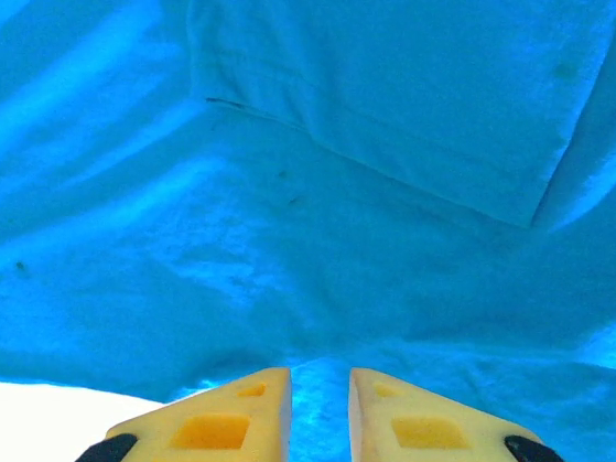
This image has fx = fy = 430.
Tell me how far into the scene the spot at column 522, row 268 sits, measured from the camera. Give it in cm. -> 18.1 cm from the camera.
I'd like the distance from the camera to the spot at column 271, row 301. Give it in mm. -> Close to 219 mm.
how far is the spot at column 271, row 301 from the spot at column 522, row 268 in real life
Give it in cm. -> Somewhere around 11.8 cm.
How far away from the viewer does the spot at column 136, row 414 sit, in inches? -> Somewhere near 10.7 in.
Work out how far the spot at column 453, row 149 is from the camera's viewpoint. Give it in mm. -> Maybe 178 mm.
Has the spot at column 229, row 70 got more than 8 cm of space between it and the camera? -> Yes
